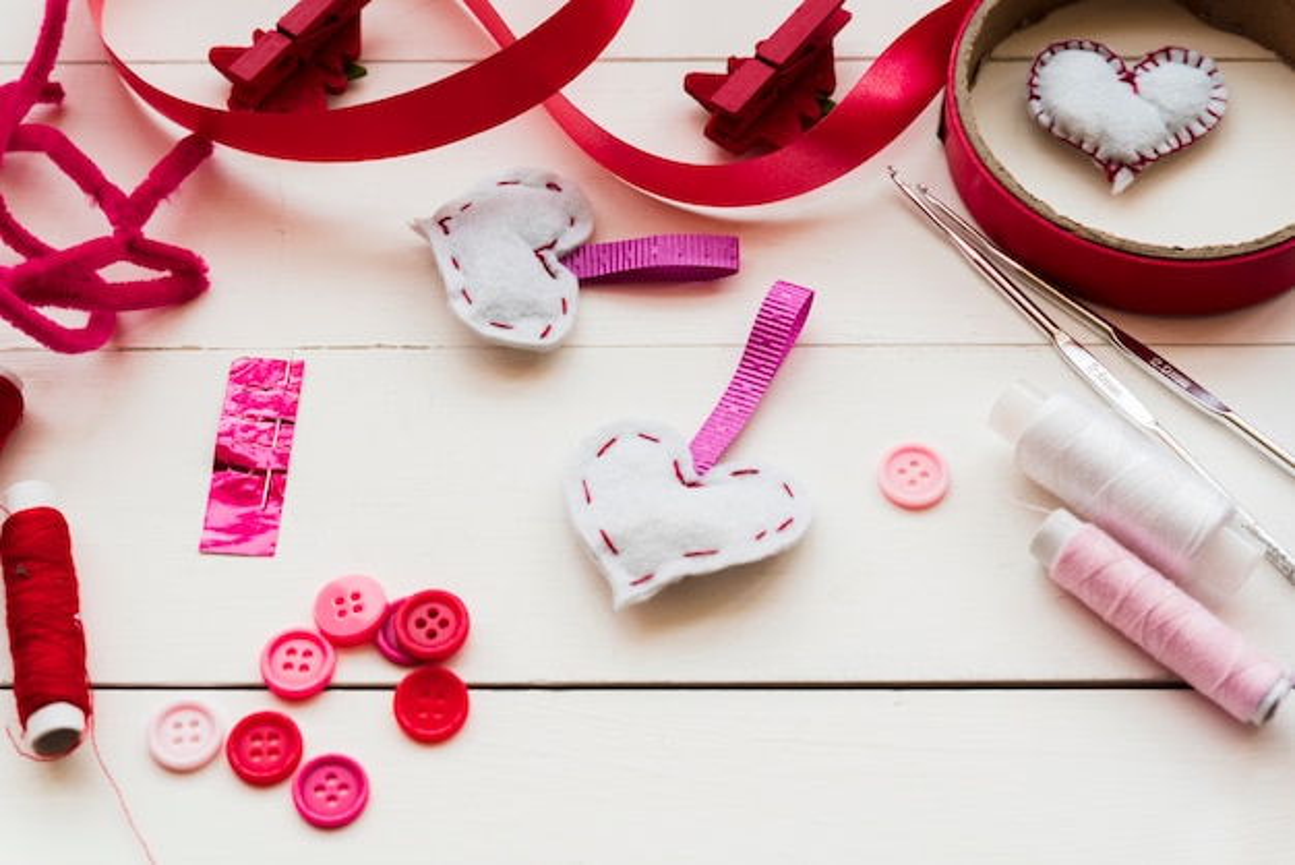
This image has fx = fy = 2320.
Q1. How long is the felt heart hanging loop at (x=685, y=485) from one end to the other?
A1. Roughly 6.1 centimeters.

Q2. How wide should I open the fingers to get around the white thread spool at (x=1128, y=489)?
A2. Around 1.6 centimeters, I'd say.

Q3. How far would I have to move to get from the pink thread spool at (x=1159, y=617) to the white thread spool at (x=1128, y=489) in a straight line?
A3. That's roughly 2.3 centimeters.

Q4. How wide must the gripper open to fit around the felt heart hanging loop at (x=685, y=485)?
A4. Just about 3.5 centimeters.

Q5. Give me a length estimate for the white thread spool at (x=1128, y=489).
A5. Roughly 5.1 centimeters at its longest.

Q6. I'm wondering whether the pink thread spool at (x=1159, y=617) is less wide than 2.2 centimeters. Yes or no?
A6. Yes

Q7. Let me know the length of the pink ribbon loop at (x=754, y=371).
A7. I'd say 3.8 centimeters.

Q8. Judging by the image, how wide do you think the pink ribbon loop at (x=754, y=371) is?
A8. 0.7 centimeters wide.

